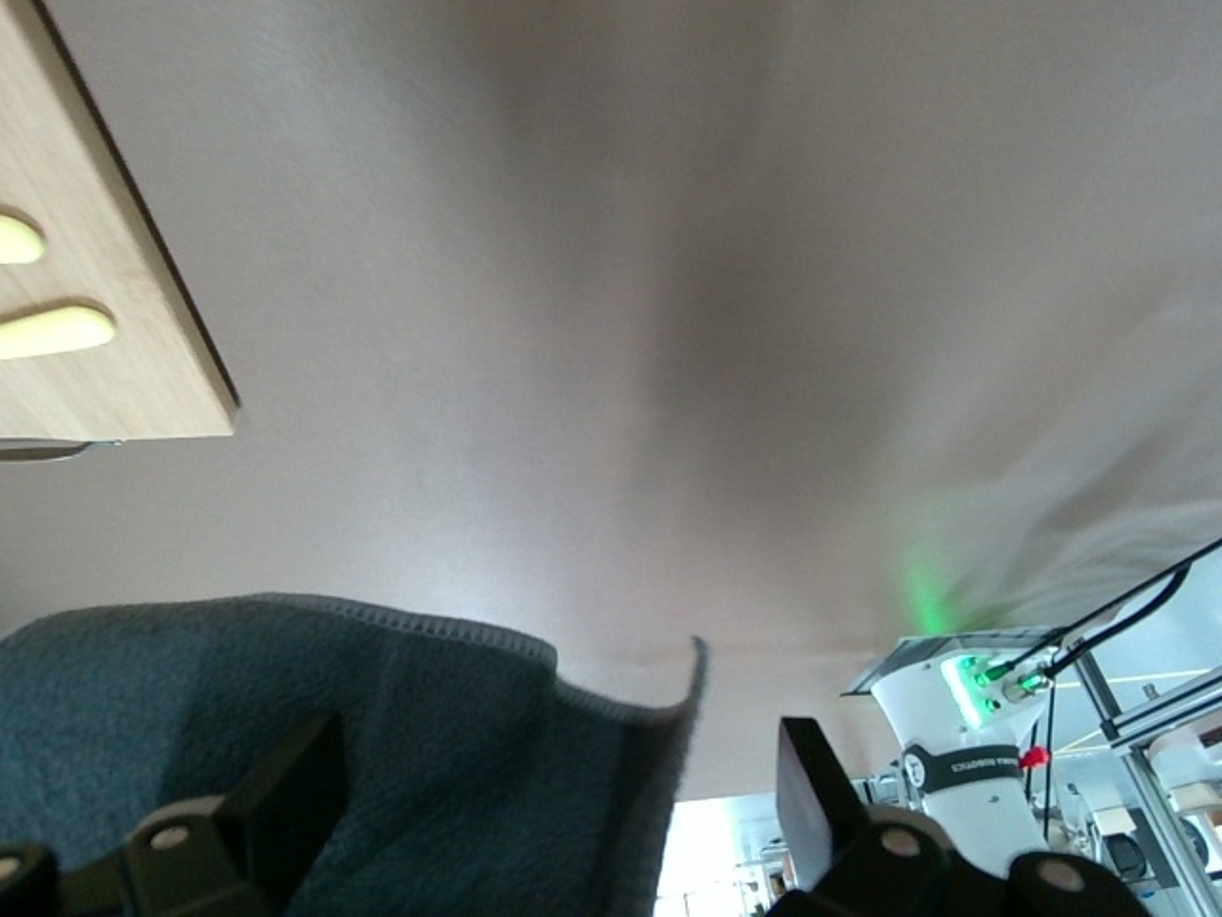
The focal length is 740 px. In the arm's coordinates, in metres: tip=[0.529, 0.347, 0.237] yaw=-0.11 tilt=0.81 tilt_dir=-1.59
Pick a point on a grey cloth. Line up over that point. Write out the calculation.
Grey cloth: pixel (447, 755)
Spot straight below the gripper: (567, 730)
Gap right in the image ≈ -0.026 m
Gap up in the image ≈ 0.005 m, ignoring height (the point only appears below the landing spot because of the viewpoint)
Image right, in the arm's axes = (cos(yaw), sin(yaw)) = (cos(-0.11), sin(-0.11)) = (0.994, -0.110)
Image up, in the arm's axes = (-sin(yaw), cos(yaw)) = (0.110, 0.994)
Move = gap right * image right + gap up * image up = -0.026 * (0.994, -0.110) + 0.005 * (0.110, 0.994) = (-0.025, 0.008) m
New position = tip + move = (0.529, 0.347) + (-0.025, 0.008) = (0.504, 0.355) m
Distance to move = sqrt((-0.025)^2 + 0.008^2) = 0.026 m
Lined up before the move (within 0.02 m)? 0.026 >= 0.02, so no
